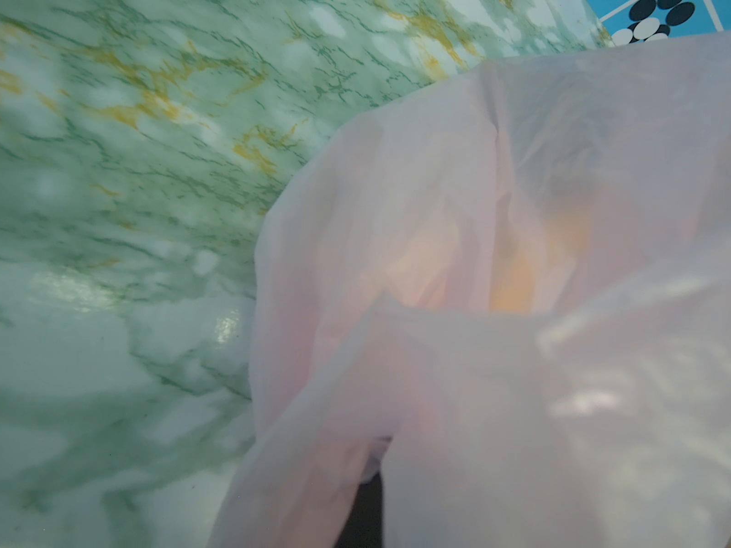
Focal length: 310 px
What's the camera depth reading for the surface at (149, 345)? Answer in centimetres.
11.1 centimeters
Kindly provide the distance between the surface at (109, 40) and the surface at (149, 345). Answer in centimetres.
9.8 centimeters
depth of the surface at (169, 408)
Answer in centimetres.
11.3 centimeters
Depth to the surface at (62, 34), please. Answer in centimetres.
10.5 centimeters
